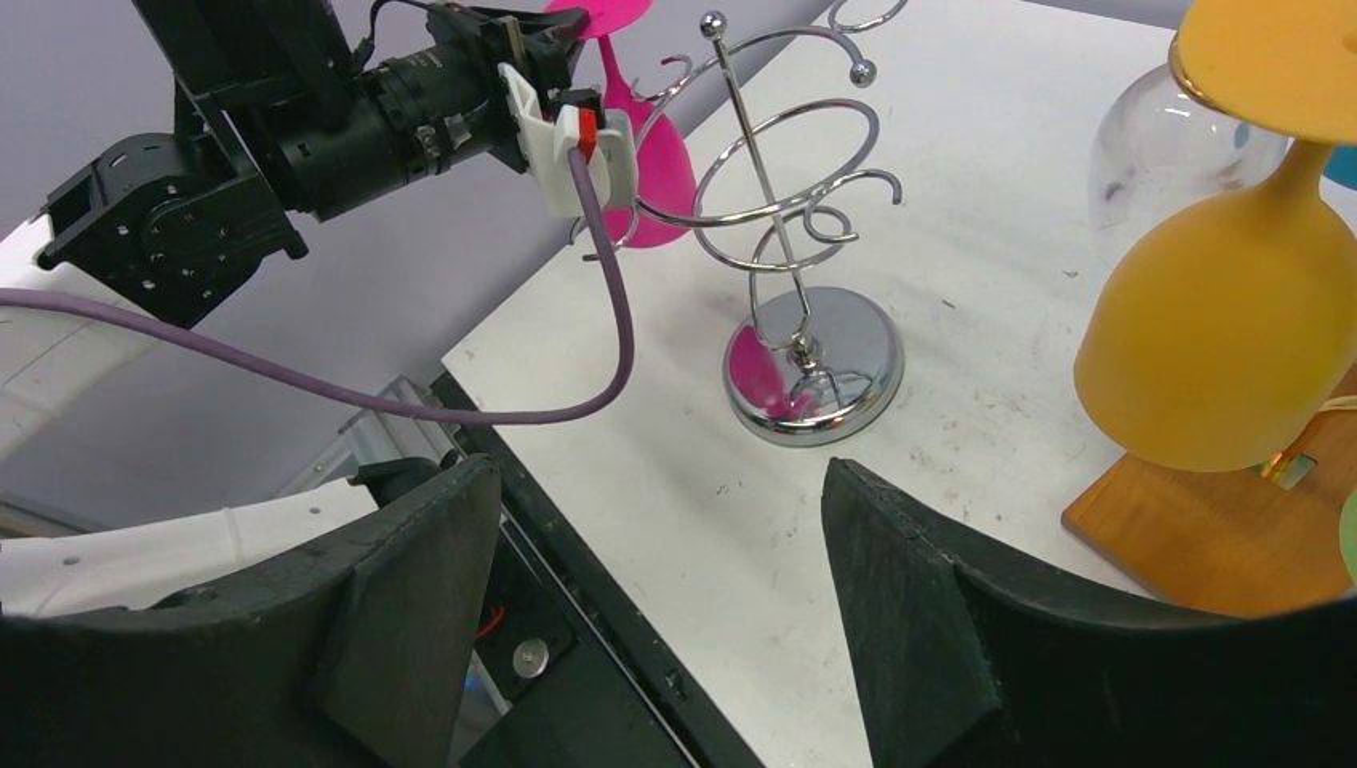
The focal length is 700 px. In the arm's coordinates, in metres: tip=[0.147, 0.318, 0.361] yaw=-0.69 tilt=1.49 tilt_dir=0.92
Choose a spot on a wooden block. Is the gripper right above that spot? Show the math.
Wooden block: pixel (1223, 540)
Spot straight below the gripper: (889, 723)
Offset right in the image ≈ 0.203 m
Offset up in the image ≈ 0.079 m
Image right, in the arm's axes = (cos(yaw), sin(yaw)) = (cos(-0.69), sin(-0.69)) = (0.771, -0.637)
Image up, in the arm's axes = (-sin(yaw), cos(yaw)) = (0.637, 0.771)
Move = offset right × image right + offset up × image up = 0.203 × (0.771, -0.637) + 0.079 × (0.637, 0.771) = (0.207, -0.068) m
New position = tip + move = (0.147, 0.318) + (0.207, -0.068) = (0.354, 0.250) m
Distance to move = √(0.207² + (-0.068)²) = 0.218 m
Lined up (within 0.02 m)? 0.218 ≥ 0.02, so no
